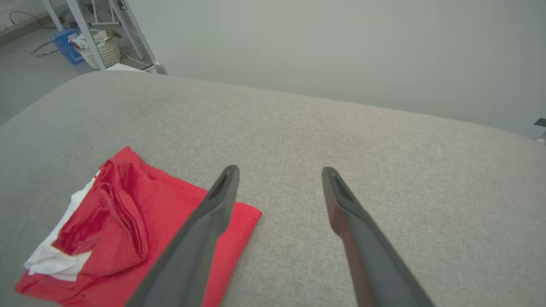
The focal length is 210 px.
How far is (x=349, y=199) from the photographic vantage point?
85mm

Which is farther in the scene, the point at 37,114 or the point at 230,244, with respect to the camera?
the point at 37,114

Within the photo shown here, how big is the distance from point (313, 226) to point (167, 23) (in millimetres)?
742

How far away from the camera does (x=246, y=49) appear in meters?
0.60

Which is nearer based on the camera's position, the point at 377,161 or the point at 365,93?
the point at 377,161

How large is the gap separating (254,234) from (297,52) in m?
0.48

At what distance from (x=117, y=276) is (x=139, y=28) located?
2.708 ft

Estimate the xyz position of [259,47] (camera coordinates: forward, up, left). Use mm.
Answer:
(584, 291, 33)

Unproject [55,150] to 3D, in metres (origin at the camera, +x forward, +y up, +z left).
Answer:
(0.351, 0.003, 0.376)

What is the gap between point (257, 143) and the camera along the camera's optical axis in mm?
325

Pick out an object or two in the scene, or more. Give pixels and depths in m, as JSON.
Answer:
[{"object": "garment", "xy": [128, 230], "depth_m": 0.212}]

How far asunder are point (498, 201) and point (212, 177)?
1.196ft

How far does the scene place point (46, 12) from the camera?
7.045 feet

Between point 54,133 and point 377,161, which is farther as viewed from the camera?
point 54,133

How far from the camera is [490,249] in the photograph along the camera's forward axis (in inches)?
8.35

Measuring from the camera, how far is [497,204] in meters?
0.24

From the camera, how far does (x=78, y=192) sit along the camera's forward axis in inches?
10.06

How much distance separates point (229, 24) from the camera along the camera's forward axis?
56.7 cm
